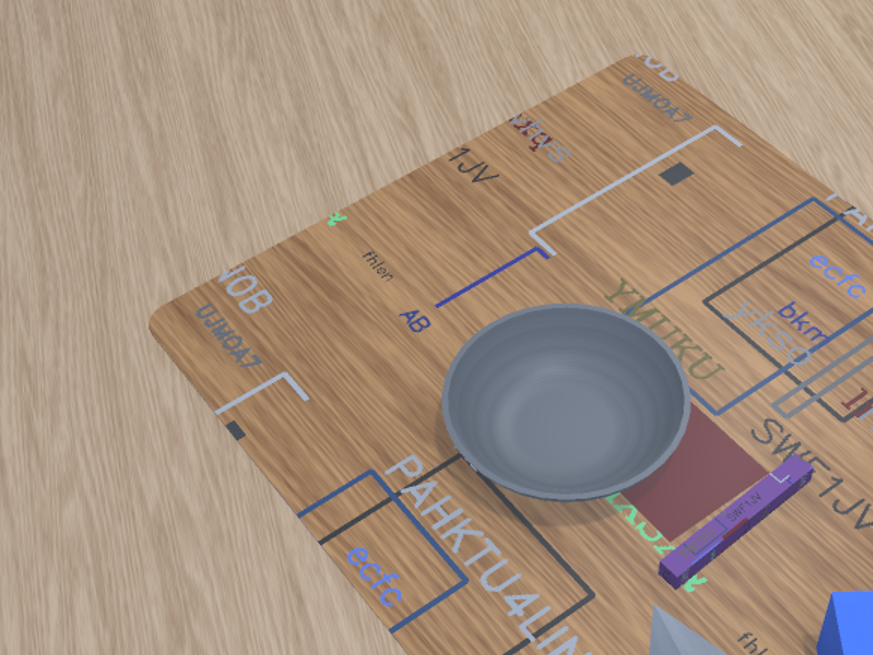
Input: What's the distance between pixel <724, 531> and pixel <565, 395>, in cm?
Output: 11.0
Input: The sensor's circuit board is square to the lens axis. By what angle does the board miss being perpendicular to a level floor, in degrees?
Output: 49
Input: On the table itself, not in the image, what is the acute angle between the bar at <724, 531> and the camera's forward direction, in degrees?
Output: 55
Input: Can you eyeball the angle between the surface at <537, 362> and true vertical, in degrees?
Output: 55
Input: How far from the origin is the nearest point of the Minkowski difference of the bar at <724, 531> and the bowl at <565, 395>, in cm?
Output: 3.3
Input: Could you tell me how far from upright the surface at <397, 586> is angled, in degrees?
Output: 90
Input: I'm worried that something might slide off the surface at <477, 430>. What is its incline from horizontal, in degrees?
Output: 41
